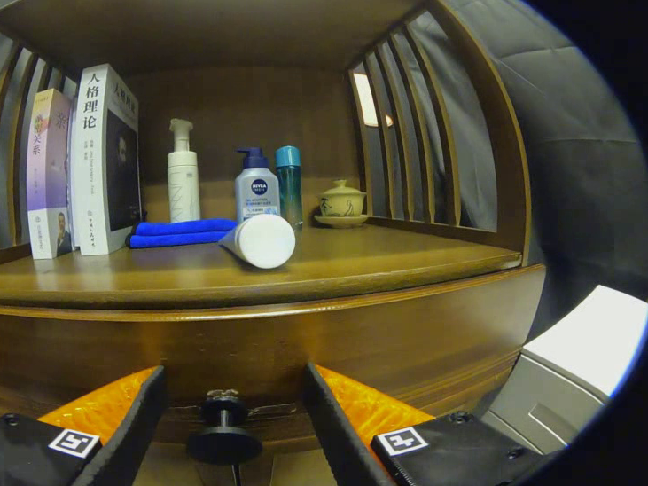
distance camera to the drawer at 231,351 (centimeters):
12.8
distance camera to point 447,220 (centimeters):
34.7
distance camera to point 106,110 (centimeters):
22.6
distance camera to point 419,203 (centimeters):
40.7
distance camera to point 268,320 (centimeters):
13.3
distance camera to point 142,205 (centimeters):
40.6
